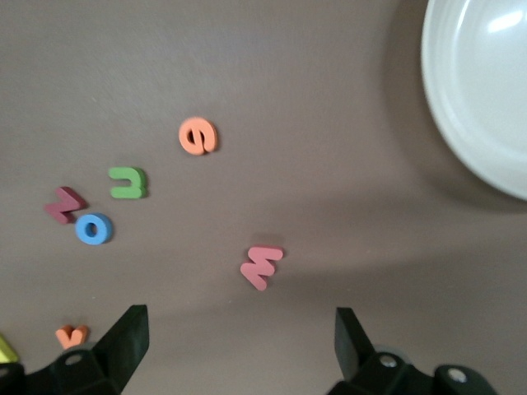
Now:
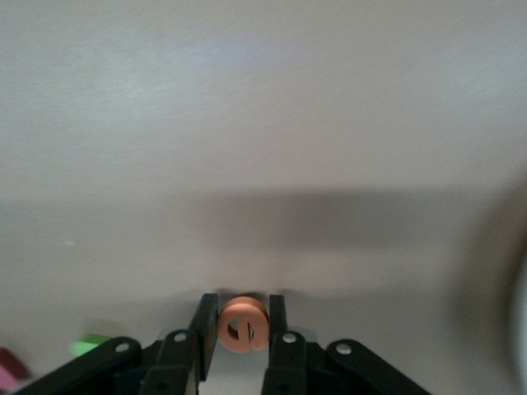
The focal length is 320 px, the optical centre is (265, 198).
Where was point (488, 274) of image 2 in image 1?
[412, 58]
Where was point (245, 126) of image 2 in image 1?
out of view
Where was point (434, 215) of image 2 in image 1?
[356, 18]
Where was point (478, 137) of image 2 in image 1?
out of view
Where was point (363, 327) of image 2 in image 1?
[320, 124]
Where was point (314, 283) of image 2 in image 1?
[274, 95]
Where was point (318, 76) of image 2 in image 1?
out of view
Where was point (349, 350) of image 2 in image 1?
on the gripper
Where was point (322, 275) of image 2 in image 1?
[279, 87]
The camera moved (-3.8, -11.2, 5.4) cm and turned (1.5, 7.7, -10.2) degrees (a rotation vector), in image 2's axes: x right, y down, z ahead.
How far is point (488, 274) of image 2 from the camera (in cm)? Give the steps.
Match in image 1: (412, 58)
Lens distortion: small
Without the rotation = (412, 58) rotated by (-1.5, -7.7, 10.2) degrees = (382, 98)
Parallax in y = 98 - 274 = -176 px
Pixels from centre = 98 - 198 = -100 px
Depth = (focal length × move down - pixels from centre × move ahead) / parallax = (320 × (-11.2) - (-100) × 5.4) / (-176) = (-3584 - (-540)) / (-176) = -3044 / (-176) = 17.3 cm
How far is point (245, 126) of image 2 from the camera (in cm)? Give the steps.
Match in image 1: out of view, so can't triangulate
Depth by eye ≈ 15.8 cm
